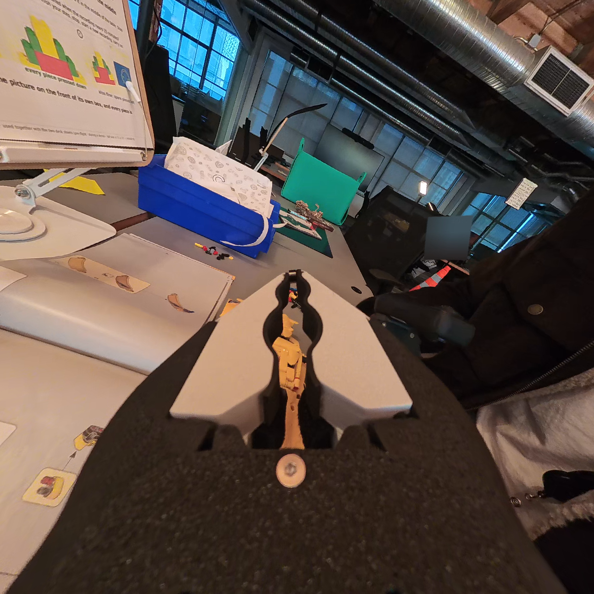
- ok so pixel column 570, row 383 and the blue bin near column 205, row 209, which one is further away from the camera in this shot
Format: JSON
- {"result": "blue bin near column 205, row 209"}
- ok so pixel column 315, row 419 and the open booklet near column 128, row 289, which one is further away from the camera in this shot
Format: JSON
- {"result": "open booklet near column 128, row 289"}
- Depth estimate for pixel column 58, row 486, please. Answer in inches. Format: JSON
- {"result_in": 6.0}
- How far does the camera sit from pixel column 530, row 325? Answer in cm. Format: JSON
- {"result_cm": 33.0}
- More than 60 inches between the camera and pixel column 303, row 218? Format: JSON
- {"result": false}
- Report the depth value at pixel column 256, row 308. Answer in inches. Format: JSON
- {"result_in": 4.0}
